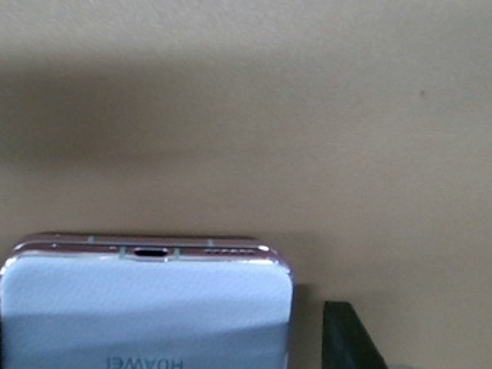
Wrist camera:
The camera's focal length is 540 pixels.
Fingertips to the phone at (135,337): how far?
=> 1.2 in
